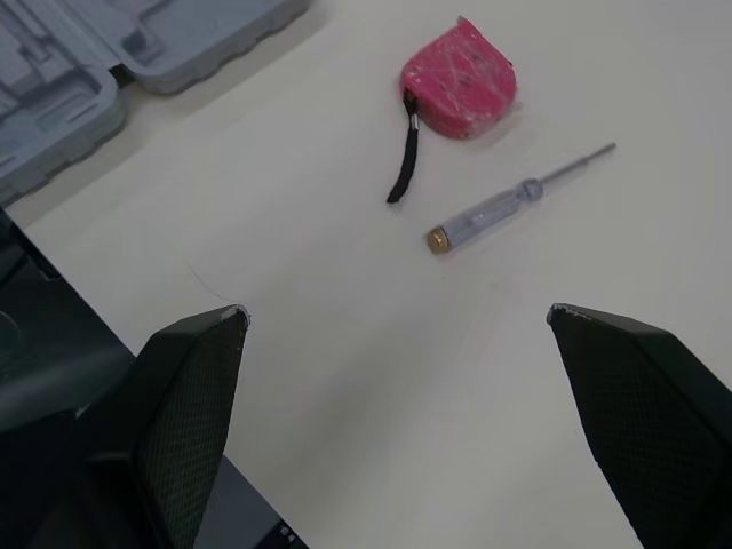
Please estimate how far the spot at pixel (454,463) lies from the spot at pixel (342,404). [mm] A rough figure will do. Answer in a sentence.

I get 55 mm.

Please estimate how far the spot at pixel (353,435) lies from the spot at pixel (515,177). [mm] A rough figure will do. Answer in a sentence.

I get 154 mm.

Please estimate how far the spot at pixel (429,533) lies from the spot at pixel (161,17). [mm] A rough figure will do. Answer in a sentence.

I get 281 mm.

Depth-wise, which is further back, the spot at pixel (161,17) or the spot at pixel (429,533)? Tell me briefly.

Probably the spot at pixel (161,17).

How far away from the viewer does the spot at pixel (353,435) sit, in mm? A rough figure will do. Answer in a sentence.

Its depth is about 193 mm.

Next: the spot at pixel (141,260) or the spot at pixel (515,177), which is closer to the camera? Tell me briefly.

The spot at pixel (141,260), I think.

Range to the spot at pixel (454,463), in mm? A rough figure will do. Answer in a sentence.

The spot at pixel (454,463) sits about 192 mm away.

